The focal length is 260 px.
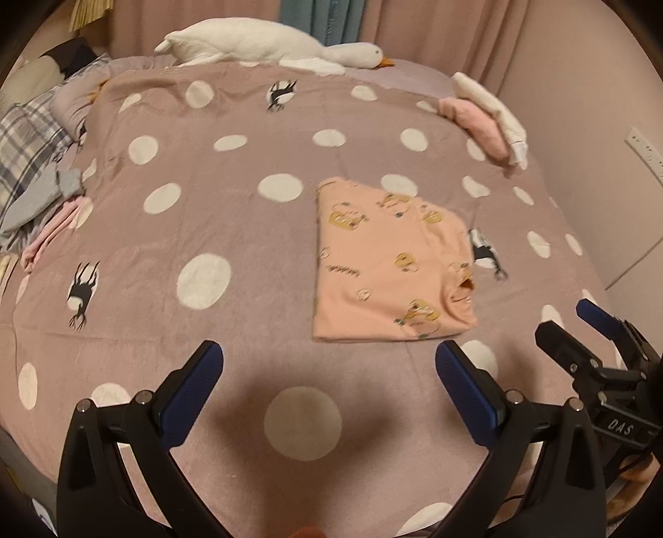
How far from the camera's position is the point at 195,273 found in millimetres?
262

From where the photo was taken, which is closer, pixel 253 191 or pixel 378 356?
pixel 378 356

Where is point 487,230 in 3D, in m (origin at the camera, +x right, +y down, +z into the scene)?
(0.274, -0.070, 0.385)

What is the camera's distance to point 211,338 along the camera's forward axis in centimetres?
22.3

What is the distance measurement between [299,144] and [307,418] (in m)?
0.460

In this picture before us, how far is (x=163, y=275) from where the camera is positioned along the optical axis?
254 millimetres

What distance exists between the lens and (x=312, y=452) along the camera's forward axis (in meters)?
0.176

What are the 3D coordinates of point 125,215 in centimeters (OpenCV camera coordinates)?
(-32.9, -8.7, 29.6)

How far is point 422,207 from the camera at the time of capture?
1.106 ft

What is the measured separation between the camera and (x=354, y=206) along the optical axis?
31.3 centimetres

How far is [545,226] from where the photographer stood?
0.444 meters

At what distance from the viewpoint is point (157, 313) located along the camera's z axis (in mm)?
227

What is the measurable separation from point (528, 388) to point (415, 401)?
0.571 feet

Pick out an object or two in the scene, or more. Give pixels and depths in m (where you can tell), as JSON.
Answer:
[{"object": "mauve polka-dot bedspread", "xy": [232, 215], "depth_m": 0.321}, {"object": "wall", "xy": [589, 124]}]

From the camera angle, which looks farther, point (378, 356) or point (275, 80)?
point (275, 80)

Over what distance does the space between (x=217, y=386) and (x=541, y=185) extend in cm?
93.4

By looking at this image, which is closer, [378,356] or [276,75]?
[378,356]

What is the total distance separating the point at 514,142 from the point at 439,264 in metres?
0.490
